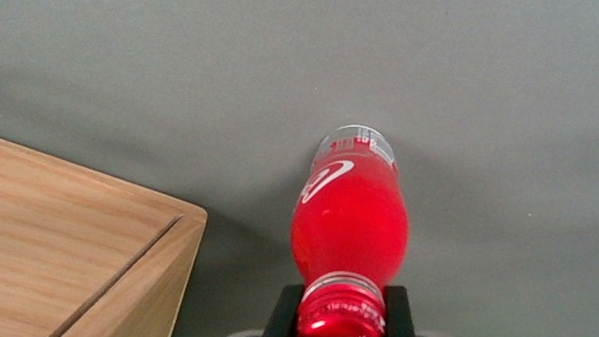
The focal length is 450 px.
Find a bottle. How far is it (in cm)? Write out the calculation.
Position in the image: (348, 220)
Opposite edges: (293, 258), (403, 258)
Apparent size = 403 - 293 = 110 px
Physical size ~ 4.3 cm
Depth = focal length * physical size / apparent size = 450 * 4.3 / 110 = 17.6 cm
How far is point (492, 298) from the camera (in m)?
0.341
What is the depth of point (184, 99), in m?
0.288
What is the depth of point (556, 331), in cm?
35.3
